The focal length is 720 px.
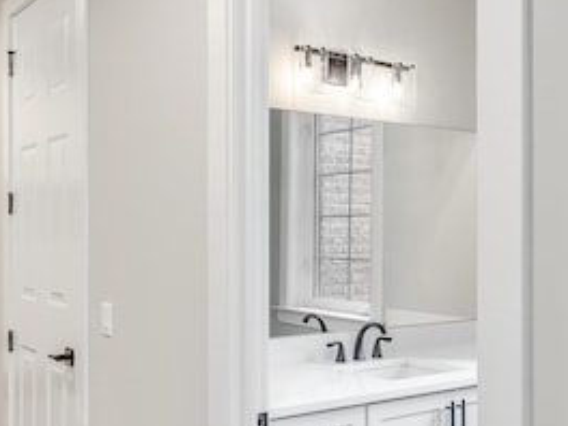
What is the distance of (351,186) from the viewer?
117 inches

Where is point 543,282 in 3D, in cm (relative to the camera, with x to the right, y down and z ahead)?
(39, 11, 115)

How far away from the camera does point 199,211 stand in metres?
1.91

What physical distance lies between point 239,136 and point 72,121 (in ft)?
3.46

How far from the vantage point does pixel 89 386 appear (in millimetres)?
2415

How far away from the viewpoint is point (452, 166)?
333 cm

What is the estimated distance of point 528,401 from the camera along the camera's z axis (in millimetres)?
1151

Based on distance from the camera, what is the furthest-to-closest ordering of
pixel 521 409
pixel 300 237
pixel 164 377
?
1. pixel 300 237
2. pixel 164 377
3. pixel 521 409

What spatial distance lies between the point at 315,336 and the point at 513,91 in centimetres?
182

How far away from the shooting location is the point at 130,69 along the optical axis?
2.23m

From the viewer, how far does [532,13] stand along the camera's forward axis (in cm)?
117

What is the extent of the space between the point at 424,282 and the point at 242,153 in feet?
5.30

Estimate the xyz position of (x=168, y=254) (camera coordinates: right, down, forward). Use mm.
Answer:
(-331, 120, 2024)

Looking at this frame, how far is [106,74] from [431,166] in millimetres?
1554

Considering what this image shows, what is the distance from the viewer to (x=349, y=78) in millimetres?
2994

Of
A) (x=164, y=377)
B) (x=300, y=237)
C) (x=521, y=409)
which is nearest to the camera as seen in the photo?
(x=521, y=409)

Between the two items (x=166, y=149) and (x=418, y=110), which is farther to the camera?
(x=418, y=110)

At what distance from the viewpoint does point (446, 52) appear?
11.1 ft

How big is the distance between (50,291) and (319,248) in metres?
1.07

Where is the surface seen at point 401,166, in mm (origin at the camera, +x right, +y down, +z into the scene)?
(484, -192, 3169)

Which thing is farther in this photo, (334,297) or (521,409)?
(334,297)

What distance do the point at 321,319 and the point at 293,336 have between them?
0.46ft

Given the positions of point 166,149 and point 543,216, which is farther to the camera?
point 166,149
